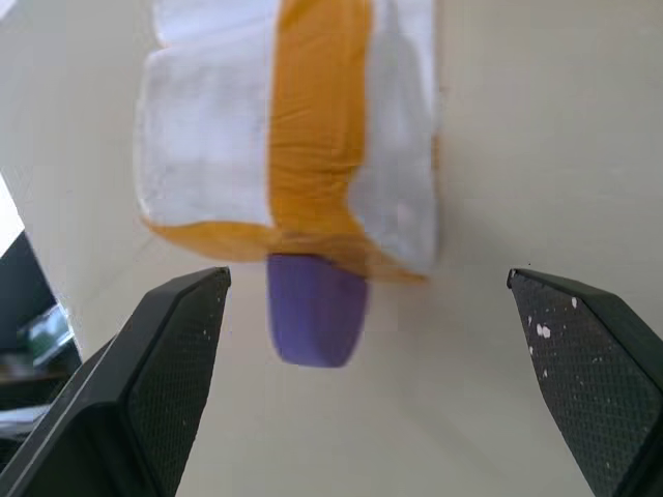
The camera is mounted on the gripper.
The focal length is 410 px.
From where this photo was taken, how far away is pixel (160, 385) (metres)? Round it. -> 0.06 m
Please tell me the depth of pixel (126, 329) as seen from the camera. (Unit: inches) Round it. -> 3 in
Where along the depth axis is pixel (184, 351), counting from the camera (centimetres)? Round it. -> 7 cm
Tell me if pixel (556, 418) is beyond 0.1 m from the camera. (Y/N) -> N
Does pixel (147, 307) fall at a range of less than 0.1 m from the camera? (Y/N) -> Y
